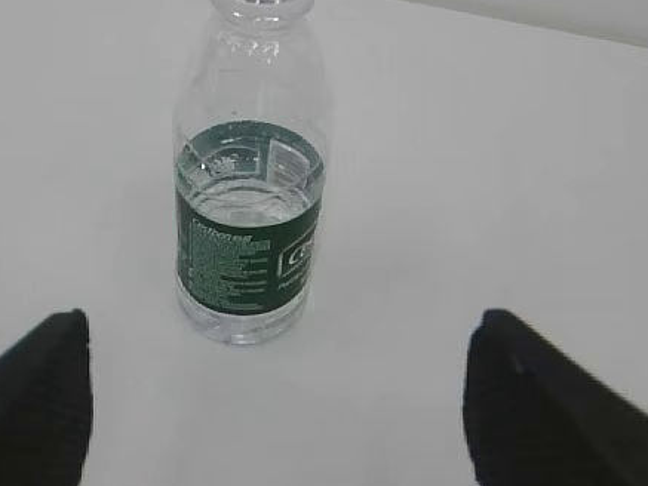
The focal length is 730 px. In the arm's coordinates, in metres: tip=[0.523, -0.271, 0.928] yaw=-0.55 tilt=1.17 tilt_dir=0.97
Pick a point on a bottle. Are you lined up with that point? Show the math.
Bottle: at (251, 218)
Where the gripper would land if lowered vertically: below the image
Offset right in the image ~ 0.005 m
Offset up in the image ~ 0.106 m
Image right, in the arm's axes = (cos(yaw), sin(yaw)) = (cos(-0.55), sin(-0.55)) = (0.853, -0.523)
Image up, in the arm's axes = (-sin(yaw), cos(yaw)) = (0.523, 0.853)
Move = offset right * image right + offset up * image up = 0.005 * (0.853, -0.523) + 0.106 * (0.523, 0.853) = (0.060, 0.088) m
Target = tip + move = (0.523, -0.271) + (0.060, 0.088) = (0.583, -0.183) m
Distance to move = sqrt(0.060**2 + 0.088**2) = 0.107 m
Lined up (within 0.02 m)? 0.107 >= 0.02, so no
